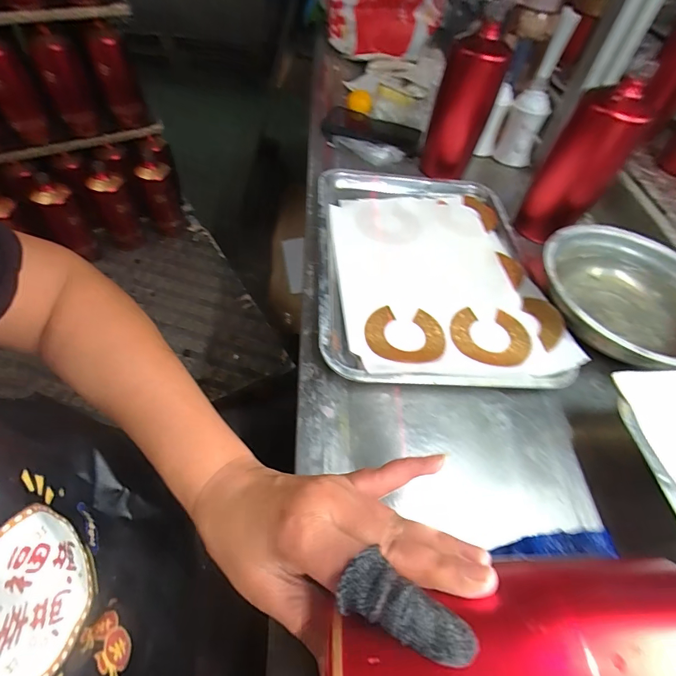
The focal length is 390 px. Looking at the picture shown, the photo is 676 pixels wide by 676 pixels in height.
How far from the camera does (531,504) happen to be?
325mm

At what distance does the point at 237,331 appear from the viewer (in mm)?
861

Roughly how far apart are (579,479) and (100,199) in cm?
103.6

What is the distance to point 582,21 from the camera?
0.670 metres

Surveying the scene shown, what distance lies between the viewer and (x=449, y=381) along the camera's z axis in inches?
13.98

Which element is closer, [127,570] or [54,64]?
[127,570]

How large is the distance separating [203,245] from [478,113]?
0.727 meters

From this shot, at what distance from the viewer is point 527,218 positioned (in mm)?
521

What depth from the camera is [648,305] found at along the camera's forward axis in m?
0.454

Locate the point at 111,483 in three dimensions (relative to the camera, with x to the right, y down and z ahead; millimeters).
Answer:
(-173, 111, 297)

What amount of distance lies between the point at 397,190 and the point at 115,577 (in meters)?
0.533

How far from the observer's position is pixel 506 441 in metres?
0.354

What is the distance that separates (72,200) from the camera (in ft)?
2.924

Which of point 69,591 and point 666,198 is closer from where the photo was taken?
point 69,591

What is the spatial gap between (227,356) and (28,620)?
616mm

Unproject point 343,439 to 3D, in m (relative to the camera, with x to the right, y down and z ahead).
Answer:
(0.004, 0.086, 0.330)

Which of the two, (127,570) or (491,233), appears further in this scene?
(491,233)

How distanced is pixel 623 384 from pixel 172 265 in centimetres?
93.1

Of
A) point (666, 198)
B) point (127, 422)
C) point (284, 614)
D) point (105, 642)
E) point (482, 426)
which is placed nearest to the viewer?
point (284, 614)

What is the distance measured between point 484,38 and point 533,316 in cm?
36.5

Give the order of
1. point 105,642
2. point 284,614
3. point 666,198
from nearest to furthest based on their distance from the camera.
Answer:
point 284,614 < point 105,642 < point 666,198

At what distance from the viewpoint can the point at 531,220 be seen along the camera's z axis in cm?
52.2

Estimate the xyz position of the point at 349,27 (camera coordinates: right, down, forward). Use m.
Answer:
(0.028, -0.724, 0.906)
